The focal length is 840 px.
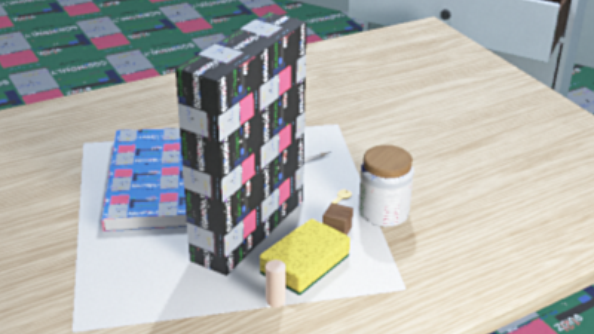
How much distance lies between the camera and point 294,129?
1.156 meters

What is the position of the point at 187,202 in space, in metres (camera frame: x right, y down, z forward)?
(-0.135, 0.045, 1.080)

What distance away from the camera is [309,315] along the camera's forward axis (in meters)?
1.051

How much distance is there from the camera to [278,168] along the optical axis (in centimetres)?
114.8

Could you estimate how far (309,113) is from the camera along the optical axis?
1467mm

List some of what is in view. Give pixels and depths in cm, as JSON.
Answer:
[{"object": "sponge", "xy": [308, 254], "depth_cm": 109.9}, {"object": "block", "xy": [339, 217], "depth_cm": 116.2}, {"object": "cylinder", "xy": [275, 284], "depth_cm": 104.2}, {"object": "jar", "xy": [385, 186], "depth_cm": 115.4}]

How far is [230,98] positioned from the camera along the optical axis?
989 millimetres

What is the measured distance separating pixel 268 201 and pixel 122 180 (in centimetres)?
23.6

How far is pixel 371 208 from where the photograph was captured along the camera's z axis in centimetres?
118.3

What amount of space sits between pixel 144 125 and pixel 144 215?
28.1 cm

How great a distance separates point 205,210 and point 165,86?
522 mm

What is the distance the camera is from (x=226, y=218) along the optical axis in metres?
1.065

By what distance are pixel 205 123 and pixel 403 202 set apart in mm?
328

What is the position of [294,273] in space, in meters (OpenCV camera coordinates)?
(-0.002, 0.134, 1.067)

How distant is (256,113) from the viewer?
1.050 metres
